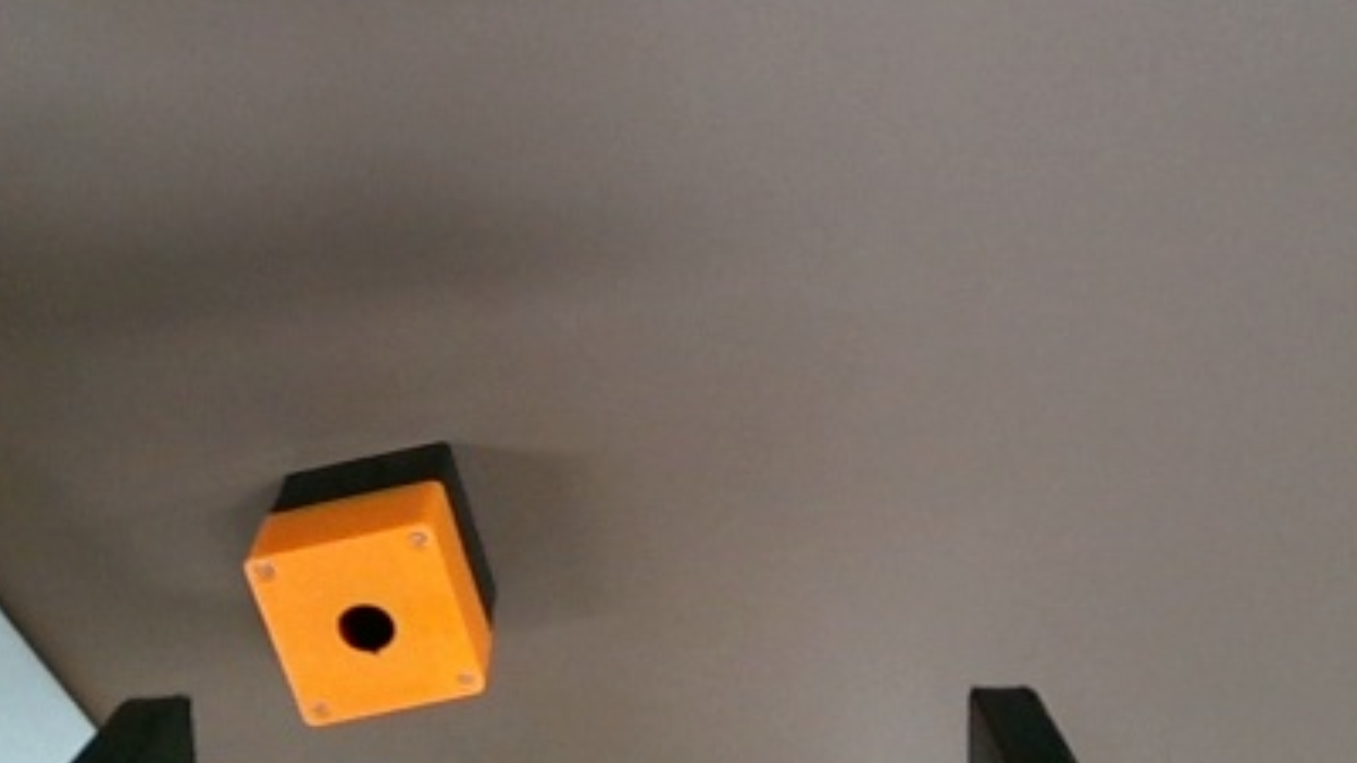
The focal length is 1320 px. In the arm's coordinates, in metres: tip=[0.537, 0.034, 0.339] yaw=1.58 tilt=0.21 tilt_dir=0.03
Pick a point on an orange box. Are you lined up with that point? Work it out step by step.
Orange box: at (371, 581)
Going straight down, the gripper lands at: (625, 94)
Offset right in the image ~ -0.096 m
Offset up in the image ~ -0.167 m
Image right, in the arm's axes = (cos(yaw), sin(yaw)) = (cos(1.58), sin(1.58)) = (-0.009, 1.000)
Image up, in the arm's axes = (-sin(yaw), cos(yaw)) = (-1.000, -0.009)
Move = offset right * image right + offset up * image up = -0.096 * (-0.009, 1.000) + (-0.167) * (-1.000, -0.009) = (0.168, -0.094) m
New position = tip + move = (0.537, 0.034) + (0.168, -0.094) = (0.705, -0.060) m
Length of the move = sqrt(0.168**2 + (-0.094)**2) = 0.193 m
Lined up (within 0.02 m)? 0.193 >= 0.02, so no
